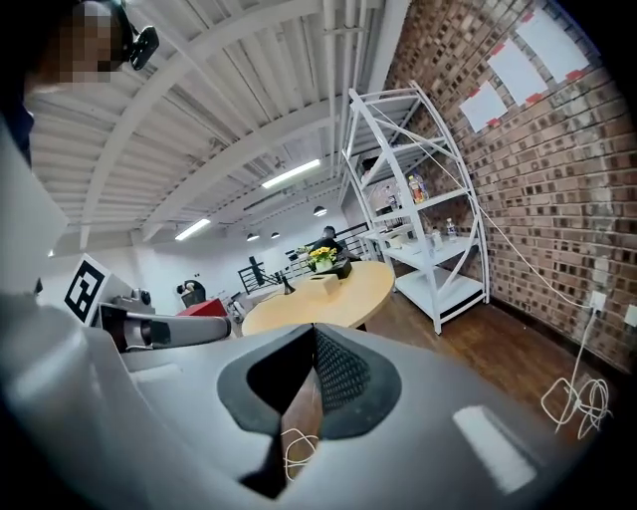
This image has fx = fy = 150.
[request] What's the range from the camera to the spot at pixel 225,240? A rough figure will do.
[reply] Approx. 507 cm.
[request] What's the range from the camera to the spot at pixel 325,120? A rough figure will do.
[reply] Approx. 168 cm.
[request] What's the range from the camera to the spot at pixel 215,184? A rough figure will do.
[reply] Approx. 267 cm.
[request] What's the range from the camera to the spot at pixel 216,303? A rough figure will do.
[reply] Approx. 185 cm.
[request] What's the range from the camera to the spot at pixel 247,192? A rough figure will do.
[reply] Approx. 368 cm.
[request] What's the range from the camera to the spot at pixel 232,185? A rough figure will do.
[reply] Approx. 302 cm.
